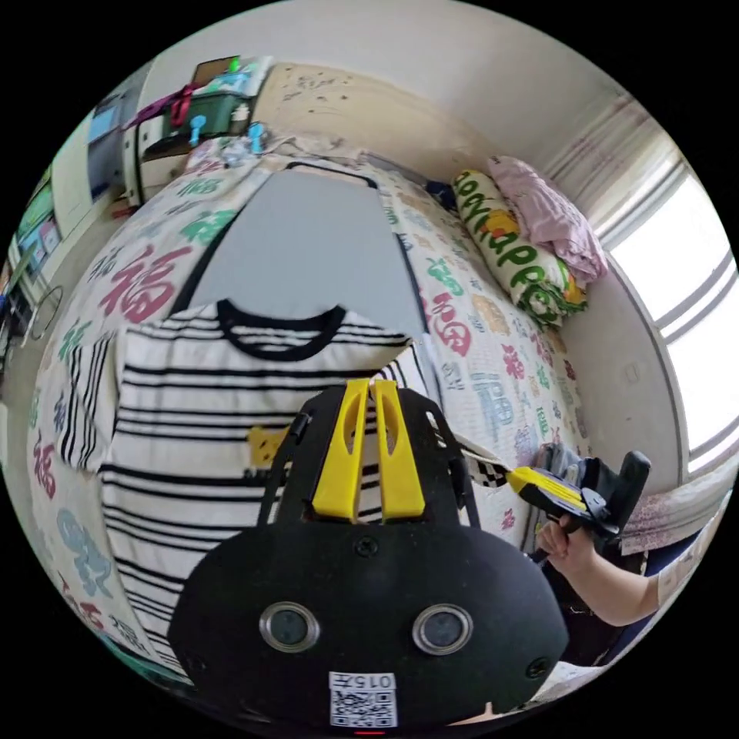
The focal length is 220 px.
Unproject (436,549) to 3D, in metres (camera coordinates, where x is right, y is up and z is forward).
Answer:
(0.017, -0.045, 0.044)

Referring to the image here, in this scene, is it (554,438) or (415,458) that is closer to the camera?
(415,458)

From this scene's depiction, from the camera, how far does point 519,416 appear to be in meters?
0.437

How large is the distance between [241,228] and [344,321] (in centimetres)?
30.5

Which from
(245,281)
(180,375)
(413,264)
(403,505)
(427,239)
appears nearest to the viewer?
(403,505)

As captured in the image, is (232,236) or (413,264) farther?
(413,264)

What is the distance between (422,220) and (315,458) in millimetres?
863

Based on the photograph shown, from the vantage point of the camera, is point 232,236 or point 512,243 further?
point 512,243

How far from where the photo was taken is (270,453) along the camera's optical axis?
20.9 centimetres

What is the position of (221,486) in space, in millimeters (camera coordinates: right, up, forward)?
(-159, -115, 175)

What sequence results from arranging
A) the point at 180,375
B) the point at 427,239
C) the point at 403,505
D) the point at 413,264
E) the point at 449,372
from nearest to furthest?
the point at 403,505 < the point at 180,375 < the point at 449,372 < the point at 413,264 < the point at 427,239

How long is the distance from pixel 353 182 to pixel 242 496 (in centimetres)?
92.2

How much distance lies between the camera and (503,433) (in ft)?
1.269

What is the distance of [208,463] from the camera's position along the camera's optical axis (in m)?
0.179

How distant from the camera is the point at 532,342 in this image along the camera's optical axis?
648 mm

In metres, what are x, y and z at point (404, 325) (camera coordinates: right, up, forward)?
(0.055, 0.088, 0.369)

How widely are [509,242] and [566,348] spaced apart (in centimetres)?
62.4

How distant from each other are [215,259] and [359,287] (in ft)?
0.856

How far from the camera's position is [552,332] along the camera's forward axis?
813mm

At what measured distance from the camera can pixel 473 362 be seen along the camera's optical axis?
1.403ft

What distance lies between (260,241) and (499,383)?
580mm

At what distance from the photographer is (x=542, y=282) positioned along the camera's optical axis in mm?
584

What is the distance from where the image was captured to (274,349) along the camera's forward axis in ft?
0.830
